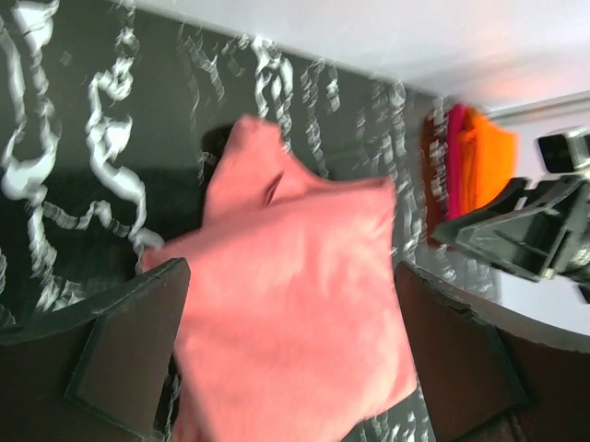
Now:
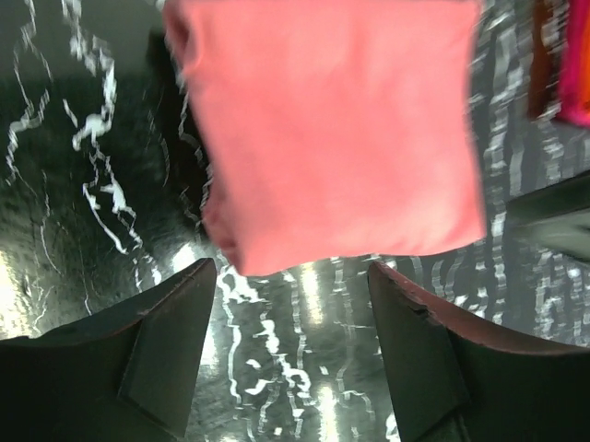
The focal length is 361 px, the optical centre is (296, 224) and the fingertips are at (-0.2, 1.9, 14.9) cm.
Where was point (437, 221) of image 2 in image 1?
[381, 393]
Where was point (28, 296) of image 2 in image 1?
out of view
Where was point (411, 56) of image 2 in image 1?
[352, 248]
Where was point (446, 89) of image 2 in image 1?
[378, 266]
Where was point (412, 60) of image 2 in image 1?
[352, 250]
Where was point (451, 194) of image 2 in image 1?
[391, 362]
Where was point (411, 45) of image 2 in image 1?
[351, 238]
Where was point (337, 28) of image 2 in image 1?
[296, 244]
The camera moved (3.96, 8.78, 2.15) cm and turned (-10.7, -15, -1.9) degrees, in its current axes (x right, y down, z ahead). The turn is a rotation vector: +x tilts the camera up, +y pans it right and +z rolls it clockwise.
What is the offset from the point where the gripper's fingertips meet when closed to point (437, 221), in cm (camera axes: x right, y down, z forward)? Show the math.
Match in image 1: (381, 393)
Lens distortion: small
Corrected for the turn = (381, 393) rotated by (10.7, 15, 1.9) degrees = (475, 333)
Disparity in y = 333 - 221 = 112 px
Pixels from centre = 333 - 224 = 109 px
Depth = (focal length * move down - pixels from centre * move ahead) / disparity = (361 * 8.78 - 109 * 2.15) / 112 = (3169.58 - 234.35) / 112 = 2935.23 / 112 = 26.2 cm
Right of the camera = (x - centre x) * depth / focal length = (437 - 296) * 26.2 / 361 = 10.2 cm
Down from the camera = (y - centre y) * depth / focal length = (221 - 224) * 26.2 / 361 = -0.2 cm
Offset = (right, down, depth) - fingertips = (10.2, -0.2, 26.2) - (-0.2, 1.9, 14.9) = (10.4, -2.1, 11.3) cm
Between the fingers? no
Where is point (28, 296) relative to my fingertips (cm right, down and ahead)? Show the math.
Match in image 1: out of view, so can't triangulate
Estimated depth ≈ 18.7 cm
Right of the camera ≈ -14.1 cm
Down from the camera ≈ 3.8 cm
Offset = (right, down, depth) - fingertips = (-14.1, 3.8, 18.7) - (-0.2, 1.9, 14.9) = (-13.9, 1.9, 3.8) cm
Between the fingers? no
